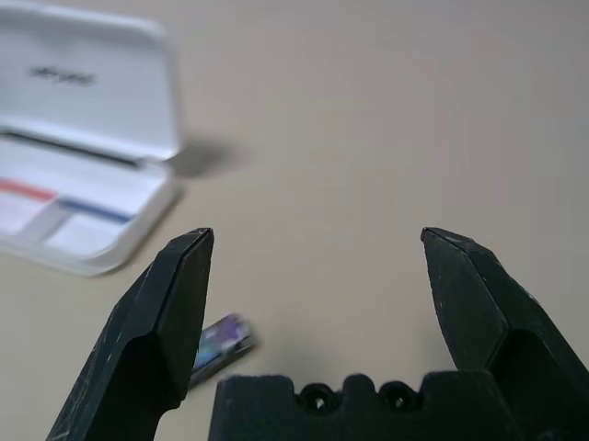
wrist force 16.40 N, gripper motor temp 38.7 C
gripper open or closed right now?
open, jaws apart
What depth would a depth sensor at the camera report for the surface at 540,51? Give it in millimeters. Digits only.
389
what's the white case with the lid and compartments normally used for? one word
storage
Give me the depth of the spot at 221,340. Give it in millimeters. Digits only.
166
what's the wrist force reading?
The wrist force reads 16.40 N.
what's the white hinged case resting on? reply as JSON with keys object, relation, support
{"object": "white hinged case", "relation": "on", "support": "table"}
